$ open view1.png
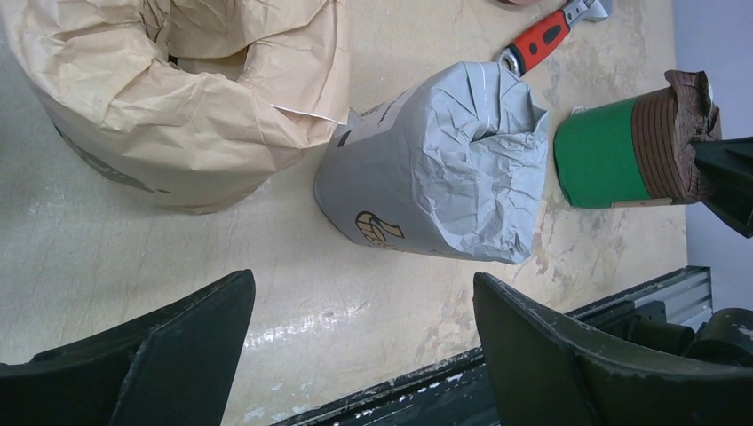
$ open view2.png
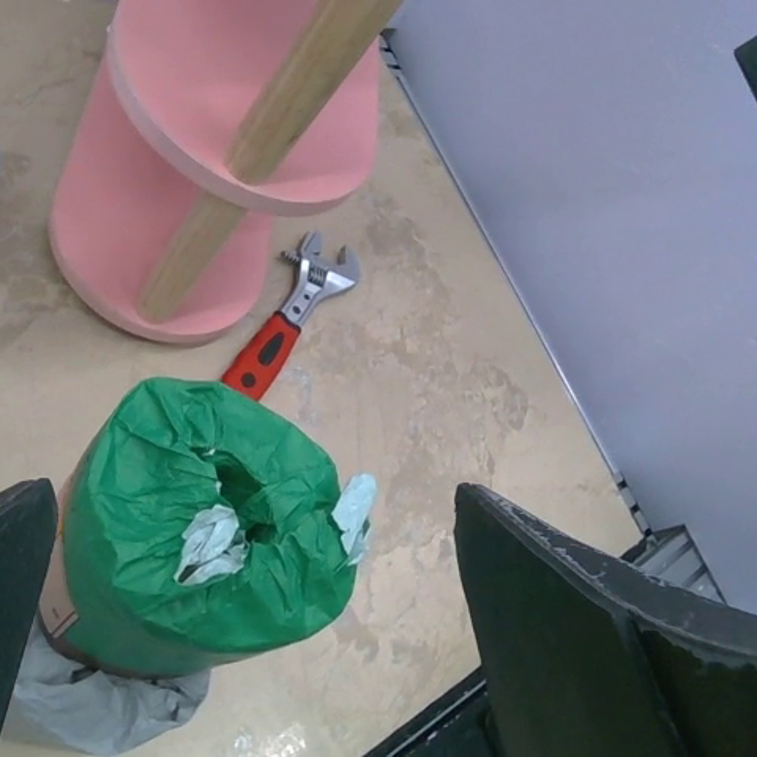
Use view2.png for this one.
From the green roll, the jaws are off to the right as seen in the photo.
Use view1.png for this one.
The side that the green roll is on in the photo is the right.
